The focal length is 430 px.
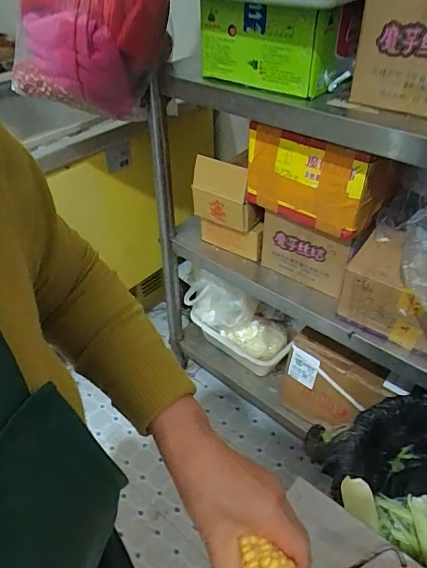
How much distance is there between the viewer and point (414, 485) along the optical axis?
3.291 ft

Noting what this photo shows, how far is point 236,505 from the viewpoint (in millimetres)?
328

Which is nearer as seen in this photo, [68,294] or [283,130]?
[68,294]

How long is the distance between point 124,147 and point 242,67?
0.520 m

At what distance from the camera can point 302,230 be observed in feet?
3.159

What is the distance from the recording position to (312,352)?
112.4cm

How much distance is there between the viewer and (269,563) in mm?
324

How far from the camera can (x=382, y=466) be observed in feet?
3.178

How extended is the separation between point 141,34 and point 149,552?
4.028ft

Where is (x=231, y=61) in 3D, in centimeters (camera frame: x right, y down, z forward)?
(3.5, -44.1, 85.5)

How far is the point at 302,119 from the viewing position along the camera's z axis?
79.5 centimetres

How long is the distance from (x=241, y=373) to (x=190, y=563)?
21.10 inches

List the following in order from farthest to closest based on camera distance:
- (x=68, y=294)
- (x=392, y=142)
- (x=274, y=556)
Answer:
1. (x=392, y=142)
2. (x=68, y=294)
3. (x=274, y=556)

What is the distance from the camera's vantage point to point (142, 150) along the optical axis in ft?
3.988

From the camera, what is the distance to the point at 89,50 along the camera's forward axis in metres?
0.799

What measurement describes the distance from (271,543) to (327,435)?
52.8 cm

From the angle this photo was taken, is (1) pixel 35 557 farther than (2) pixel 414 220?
No

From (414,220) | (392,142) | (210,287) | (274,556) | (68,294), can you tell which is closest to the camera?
(274,556)

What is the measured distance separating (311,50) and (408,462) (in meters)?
0.871

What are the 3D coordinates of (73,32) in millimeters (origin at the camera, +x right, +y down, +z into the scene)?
(-257, -461, 788)

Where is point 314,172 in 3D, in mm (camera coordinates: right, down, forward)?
(201, -222, 860)

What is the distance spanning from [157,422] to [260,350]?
101.0cm
